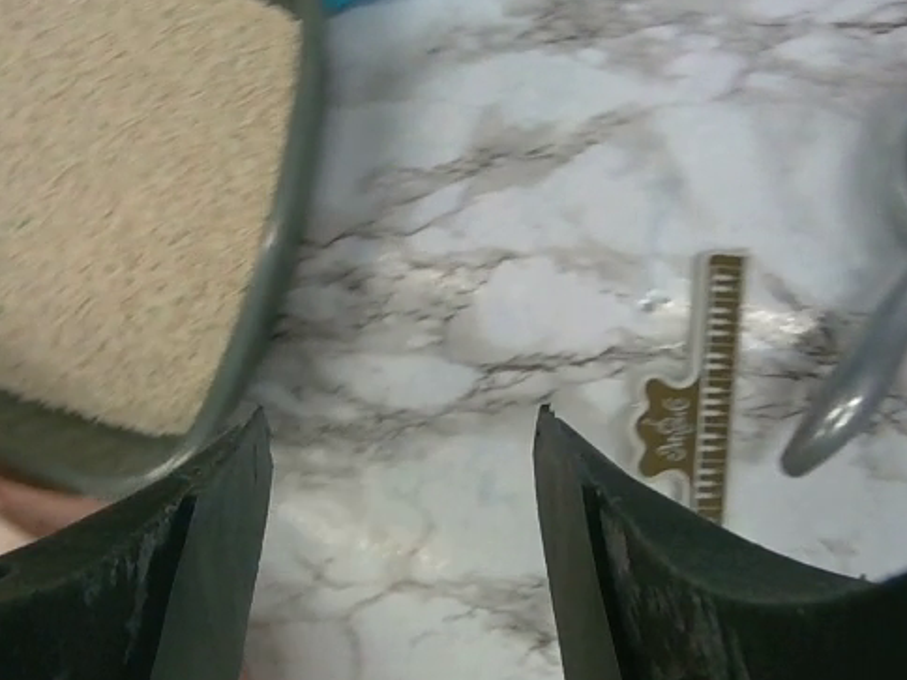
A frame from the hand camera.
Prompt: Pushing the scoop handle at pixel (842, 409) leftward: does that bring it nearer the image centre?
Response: yes

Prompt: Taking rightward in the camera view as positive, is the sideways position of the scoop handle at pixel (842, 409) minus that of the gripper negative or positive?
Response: positive

